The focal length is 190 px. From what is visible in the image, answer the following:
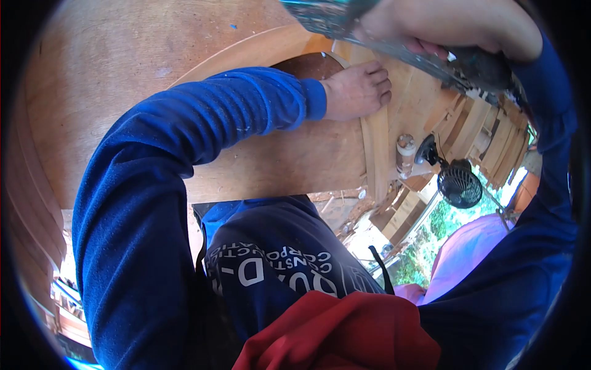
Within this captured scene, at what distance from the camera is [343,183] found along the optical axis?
497 millimetres

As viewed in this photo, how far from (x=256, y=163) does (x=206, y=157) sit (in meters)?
0.168

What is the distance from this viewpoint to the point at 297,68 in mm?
265

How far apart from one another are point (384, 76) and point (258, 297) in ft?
1.150

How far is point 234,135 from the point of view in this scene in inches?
7.60

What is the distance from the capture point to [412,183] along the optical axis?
2.258 metres

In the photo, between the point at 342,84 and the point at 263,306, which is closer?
the point at 263,306

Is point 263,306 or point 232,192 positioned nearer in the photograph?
point 263,306

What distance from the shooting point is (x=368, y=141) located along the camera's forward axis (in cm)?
39.8

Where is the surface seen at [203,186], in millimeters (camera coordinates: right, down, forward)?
(-168, 16, 330)

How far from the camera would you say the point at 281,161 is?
0.375m

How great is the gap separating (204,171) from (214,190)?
0.050 m

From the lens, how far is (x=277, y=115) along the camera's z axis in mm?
210

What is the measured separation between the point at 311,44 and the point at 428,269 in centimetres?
638.6

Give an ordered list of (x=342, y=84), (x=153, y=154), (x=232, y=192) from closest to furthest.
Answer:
(x=153, y=154) < (x=342, y=84) < (x=232, y=192)

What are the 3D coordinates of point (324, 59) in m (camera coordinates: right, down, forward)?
(0.053, -0.195, 0.267)

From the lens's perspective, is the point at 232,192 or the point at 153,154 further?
the point at 232,192

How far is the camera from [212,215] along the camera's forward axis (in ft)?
1.519

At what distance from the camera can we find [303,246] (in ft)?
0.796

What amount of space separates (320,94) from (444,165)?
62.0 cm

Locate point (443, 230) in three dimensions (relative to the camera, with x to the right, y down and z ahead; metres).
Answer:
(5.630, 1.978, 5.207)

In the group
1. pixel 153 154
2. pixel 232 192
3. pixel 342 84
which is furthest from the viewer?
pixel 232 192

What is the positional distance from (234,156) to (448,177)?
682 mm
